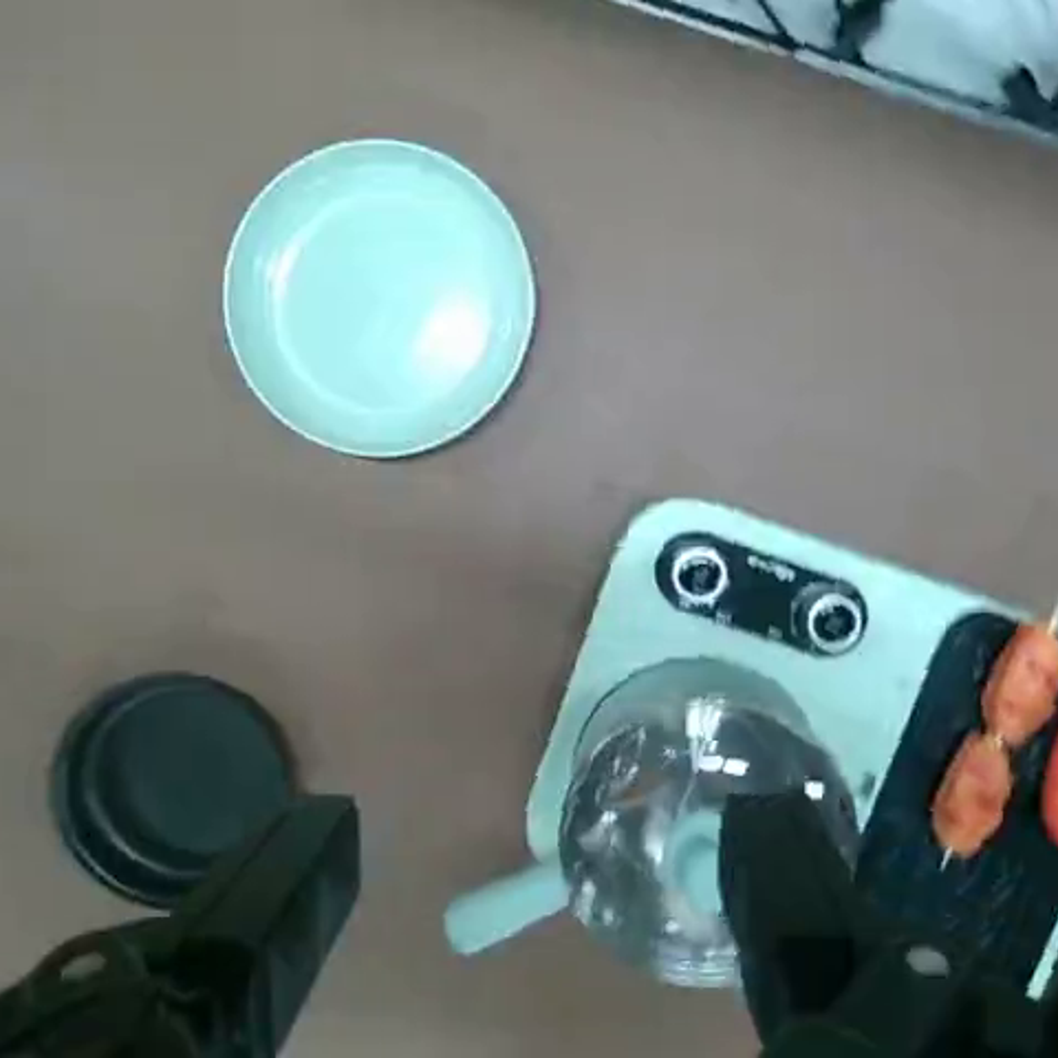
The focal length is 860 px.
Query: Give your best guess for how wide the round pale green plate at [380, 274] is. I need it in m. Return JSON.
Result: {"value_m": 0.20}
Query: Say the depth of the round pale green plate at [380, 274]. I need it in m. Return JSON.
Result: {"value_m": 0.55}
Query: Estimate how far from the lens the white-tipped handle at [492, 913] is. I need it in m. Return JSON.
Result: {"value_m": 0.48}
